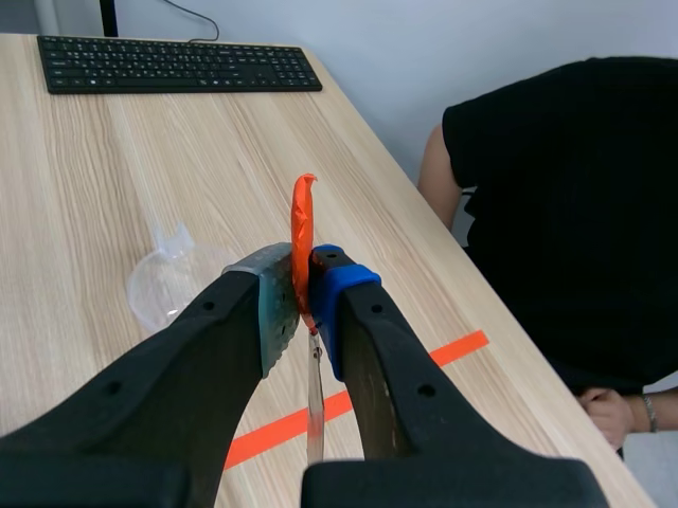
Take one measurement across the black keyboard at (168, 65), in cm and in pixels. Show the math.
True span ≈ 40.4 cm
Endpoints: (43, 65), (309, 65)
Span in the image = 309 − 43 = 266 px
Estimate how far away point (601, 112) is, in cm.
53.7
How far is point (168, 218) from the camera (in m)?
0.483
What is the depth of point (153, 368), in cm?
6.7
